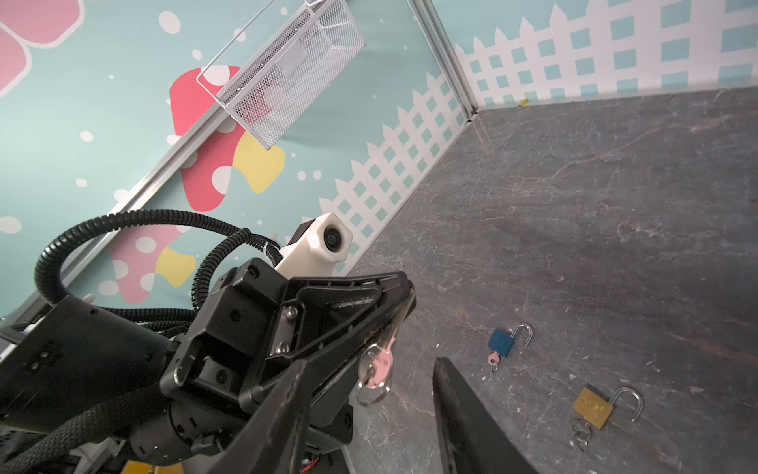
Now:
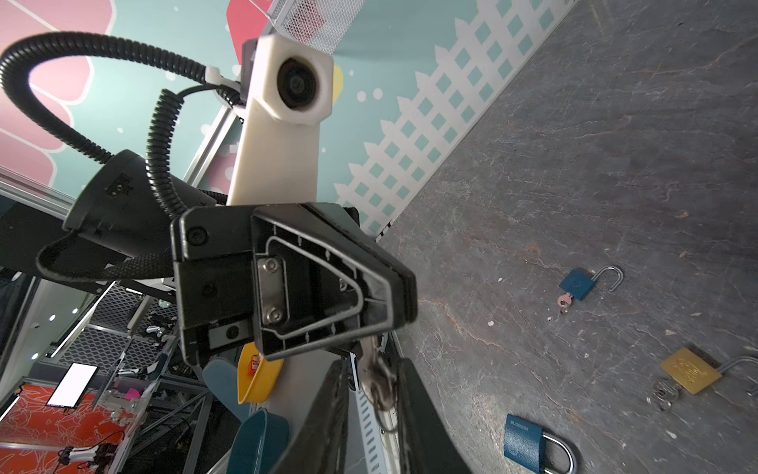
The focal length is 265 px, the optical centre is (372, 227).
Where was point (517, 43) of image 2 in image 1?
[429, 148]
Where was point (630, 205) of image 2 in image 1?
[526, 273]
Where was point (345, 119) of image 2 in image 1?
[284, 195]
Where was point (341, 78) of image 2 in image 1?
[283, 158]
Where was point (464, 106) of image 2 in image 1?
[392, 191]
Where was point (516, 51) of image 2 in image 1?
[428, 153]
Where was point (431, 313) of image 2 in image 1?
[374, 391]
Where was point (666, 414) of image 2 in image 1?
[586, 454]
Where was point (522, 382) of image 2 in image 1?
hidden
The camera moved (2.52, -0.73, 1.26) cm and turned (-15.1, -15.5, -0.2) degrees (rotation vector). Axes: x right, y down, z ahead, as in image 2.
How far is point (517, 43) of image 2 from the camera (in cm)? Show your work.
Same point in image 1: (429, 148)
Lens distortion: small, but non-square pixels can throw off triangulation
Estimated depth ≈ 60.3 cm
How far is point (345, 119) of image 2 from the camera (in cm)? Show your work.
Same point in image 1: (284, 195)
Lens distortion: small, but non-square pixels can throw off triangulation
Estimated depth ≈ 60.1 cm
